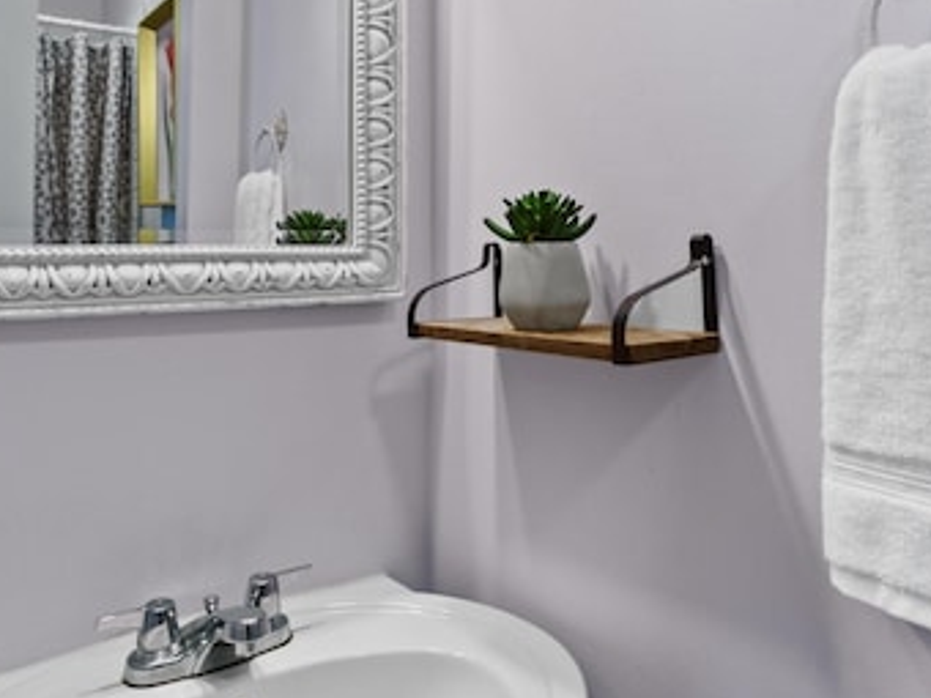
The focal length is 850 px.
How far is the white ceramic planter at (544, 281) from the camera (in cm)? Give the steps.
Edge pixels: (499, 287), (590, 287)
Actual size ≈ 10.1 cm
Size in pixels = 590 - 499 = 91 px
Depth = focal length × actual size / size in pixels = 850 × 10.1 / 91 = 94.3 cm
